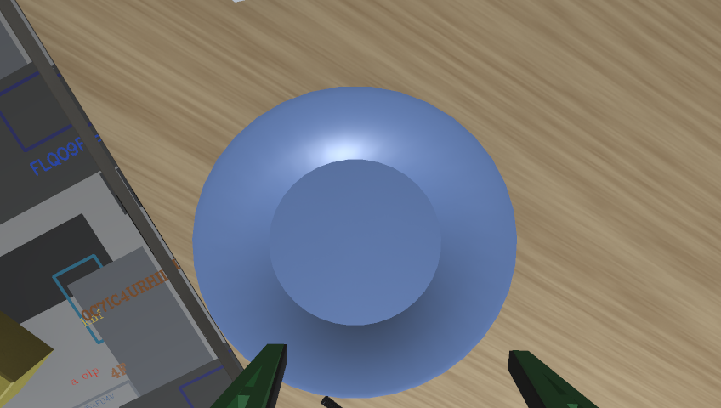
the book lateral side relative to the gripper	left
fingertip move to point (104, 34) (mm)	left 117; up 78; forward 133
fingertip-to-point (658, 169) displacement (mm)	right 130; up 19; forward 134
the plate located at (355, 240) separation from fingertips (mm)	129
